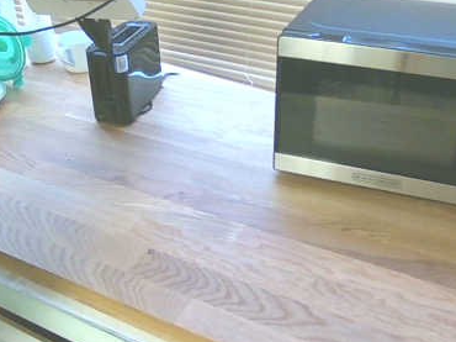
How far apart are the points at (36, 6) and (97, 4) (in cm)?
11.8
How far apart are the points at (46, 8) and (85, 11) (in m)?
0.07
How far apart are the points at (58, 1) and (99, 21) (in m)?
0.07
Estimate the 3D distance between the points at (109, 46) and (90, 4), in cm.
10.5
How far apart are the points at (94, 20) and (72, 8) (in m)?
0.04
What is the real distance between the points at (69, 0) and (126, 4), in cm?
9.9
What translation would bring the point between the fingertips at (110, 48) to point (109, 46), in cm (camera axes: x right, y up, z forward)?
0.5, 0.0, -2.5
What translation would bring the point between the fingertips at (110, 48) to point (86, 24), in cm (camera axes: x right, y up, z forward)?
-2.1, 3.0, -6.4
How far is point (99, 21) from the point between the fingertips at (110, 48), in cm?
8.2
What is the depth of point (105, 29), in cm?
83.8
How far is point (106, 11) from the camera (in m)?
0.79
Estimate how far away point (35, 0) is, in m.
0.80
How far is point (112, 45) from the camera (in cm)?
88.9
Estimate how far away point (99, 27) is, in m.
0.83
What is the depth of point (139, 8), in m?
0.77
